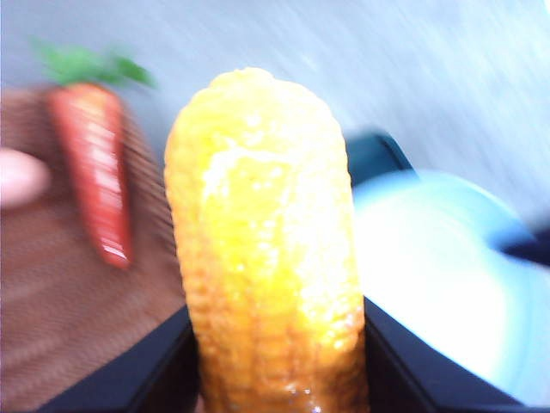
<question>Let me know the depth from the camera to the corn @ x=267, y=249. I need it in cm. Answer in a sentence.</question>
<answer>The distance from the camera to the corn @ x=267, y=249 is 7.8 centimeters.</answer>
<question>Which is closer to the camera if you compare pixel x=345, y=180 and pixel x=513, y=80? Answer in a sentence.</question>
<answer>Comparing pixel x=345, y=180 and pixel x=513, y=80, the smaller distance from the camera belongs to pixel x=345, y=180.</answer>
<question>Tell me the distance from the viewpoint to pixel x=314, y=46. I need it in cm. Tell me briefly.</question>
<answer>The camera sees pixel x=314, y=46 at a depth of 52.3 centimeters.</answer>
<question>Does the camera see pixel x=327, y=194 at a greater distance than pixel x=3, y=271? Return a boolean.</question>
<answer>false</answer>
